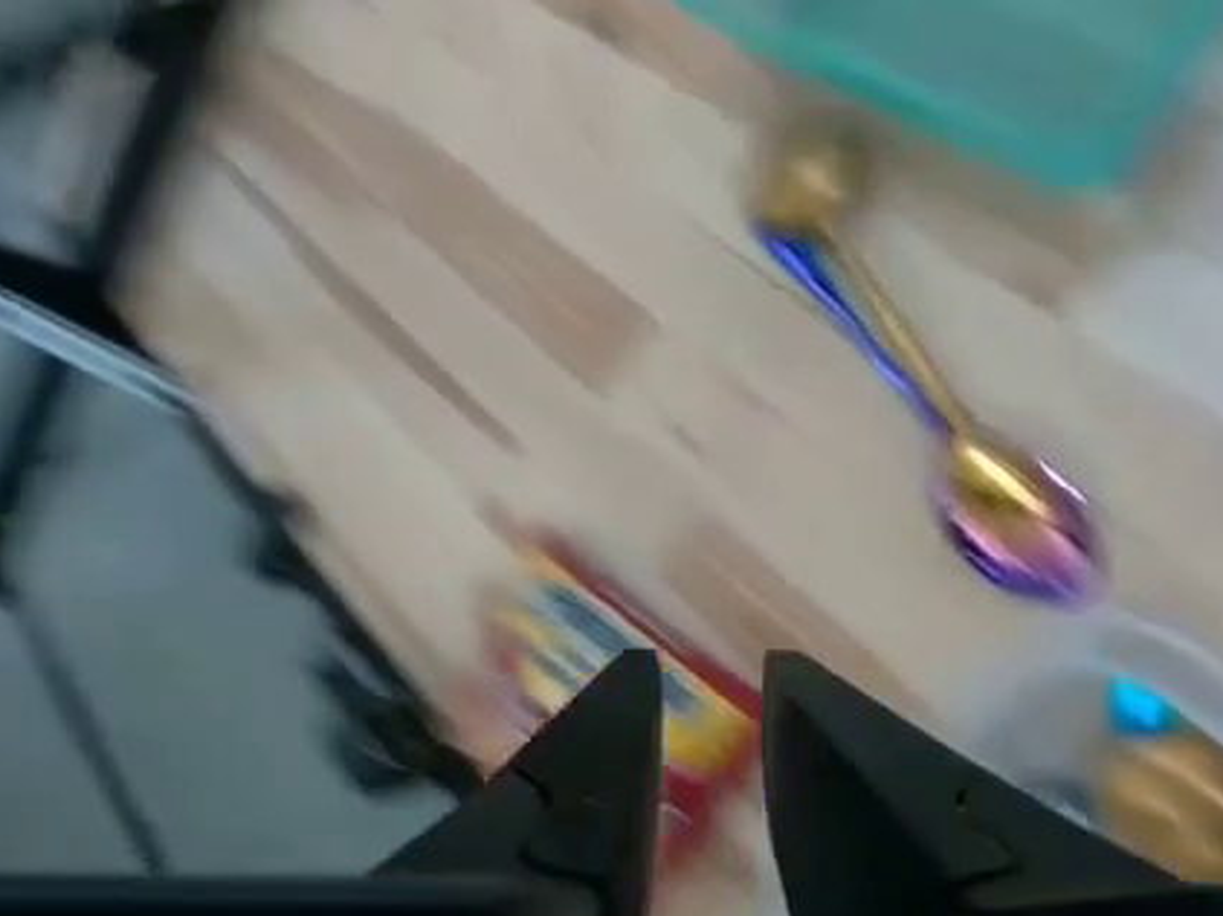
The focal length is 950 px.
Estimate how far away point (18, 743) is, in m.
2.43
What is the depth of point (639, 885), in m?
0.08
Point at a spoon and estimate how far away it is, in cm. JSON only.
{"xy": [1018, 526], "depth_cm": 33.4}
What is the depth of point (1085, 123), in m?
0.34
